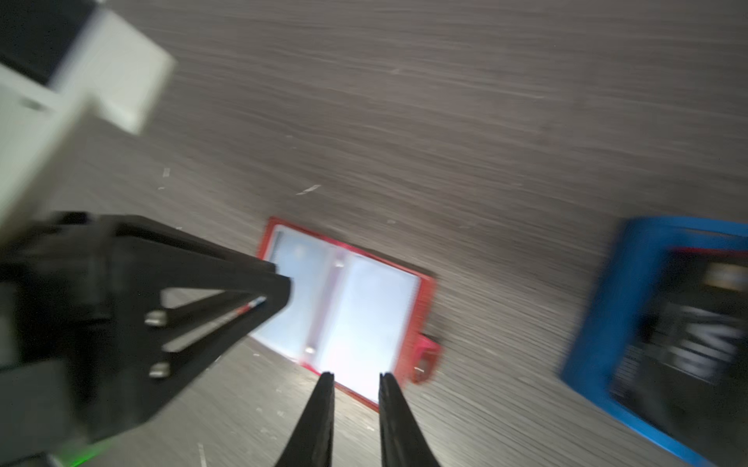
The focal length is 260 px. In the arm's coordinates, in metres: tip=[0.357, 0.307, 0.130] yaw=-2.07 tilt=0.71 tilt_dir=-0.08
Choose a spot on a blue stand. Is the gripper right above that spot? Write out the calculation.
Blue stand: at (631, 302)
Going straight down, the gripper lands at: (411, 333)
Error right in the picture ≈ 0.128 m
Error up in the picture ≈ 0.026 m
Picture right, in the arm's axes = (cos(yaw), sin(yaw)) = (cos(-2.07), sin(-2.07)) = (-0.479, -0.878)
Picture up, in the arm's axes = (-sin(yaw), cos(yaw)) = (0.878, -0.479)
Move = error right × picture right + error up × picture up = 0.128 × (-0.479, -0.878) + 0.026 × (0.878, -0.479) = (-0.038, -0.125) m
New position = tip + move = (0.357, 0.307) + (-0.038, -0.125) = (0.319, 0.182) m
Length of the move = √((-0.038)² + (-0.125)²) = 0.131 m
Lined up (within 0.02 m)? 0.131 ≥ 0.02, so no
